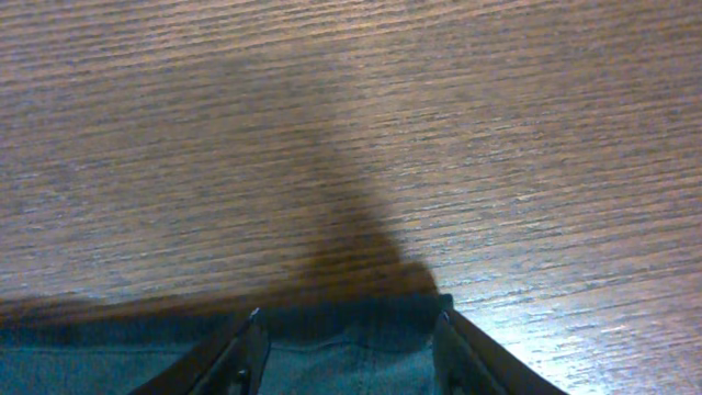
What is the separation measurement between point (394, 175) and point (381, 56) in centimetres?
3.7

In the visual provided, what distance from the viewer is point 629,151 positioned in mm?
112

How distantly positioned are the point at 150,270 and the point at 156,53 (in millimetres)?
66

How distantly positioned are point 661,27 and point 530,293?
9.4cm

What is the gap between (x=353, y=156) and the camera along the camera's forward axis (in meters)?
0.109

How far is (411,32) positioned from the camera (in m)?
0.109

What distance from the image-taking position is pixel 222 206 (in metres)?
0.108

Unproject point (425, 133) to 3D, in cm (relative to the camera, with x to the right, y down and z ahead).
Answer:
(2.4, -1.9, 11.0)

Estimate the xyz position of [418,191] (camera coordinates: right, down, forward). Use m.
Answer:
(0.022, -0.001, 0.110)

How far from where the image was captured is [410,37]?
0.358 feet

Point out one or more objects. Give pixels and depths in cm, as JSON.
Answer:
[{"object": "hem", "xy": [353, 324], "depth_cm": 11.1}]

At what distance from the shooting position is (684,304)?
114mm

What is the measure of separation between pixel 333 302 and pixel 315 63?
0.241 ft

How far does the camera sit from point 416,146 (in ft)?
0.361

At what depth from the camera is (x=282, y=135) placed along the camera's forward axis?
4.26 inches
